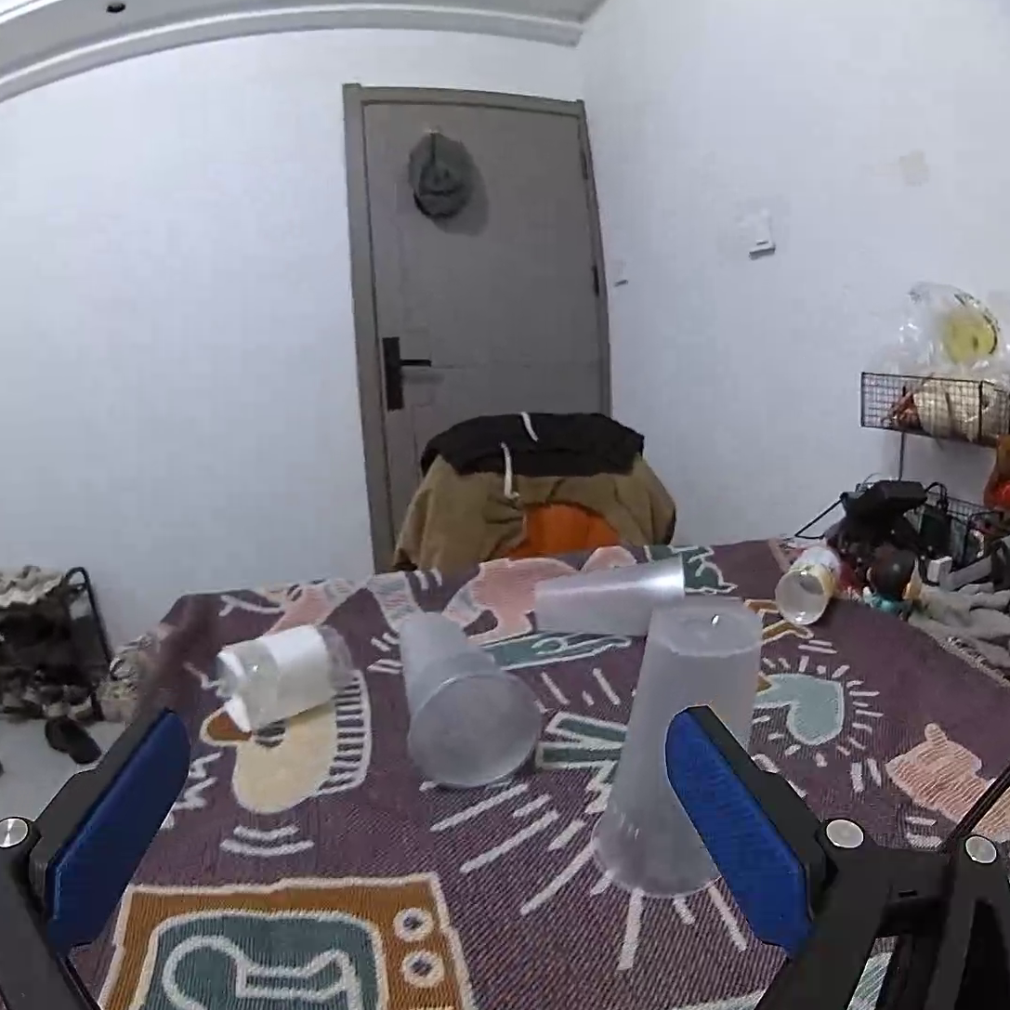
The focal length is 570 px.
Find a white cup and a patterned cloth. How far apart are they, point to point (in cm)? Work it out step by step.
White cup: pixel (280, 663), depth ≈ 43.3 cm
Patterned cloth: pixel (327, 835), depth ≈ 31.9 cm
Offset across the image ≈ 10.1 cm
Depth offset = 43.3 − 31.9 = 11.4 cm
Straight-line distance = √(offset across the image² + depth offset²) = √(10.1² + 11.4²) = 15.2 cm
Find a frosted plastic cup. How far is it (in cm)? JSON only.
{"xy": [670, 691], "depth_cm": 23.6}
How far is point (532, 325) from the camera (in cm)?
186.1
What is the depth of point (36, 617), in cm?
163.2
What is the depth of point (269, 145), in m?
1.517
